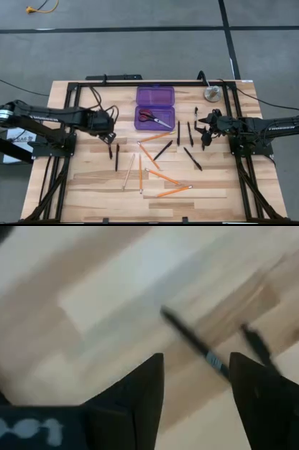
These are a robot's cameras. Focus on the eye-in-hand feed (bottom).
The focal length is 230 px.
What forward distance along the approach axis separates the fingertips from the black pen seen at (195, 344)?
approximately 113 mm
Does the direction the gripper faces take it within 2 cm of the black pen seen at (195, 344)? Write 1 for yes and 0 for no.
0
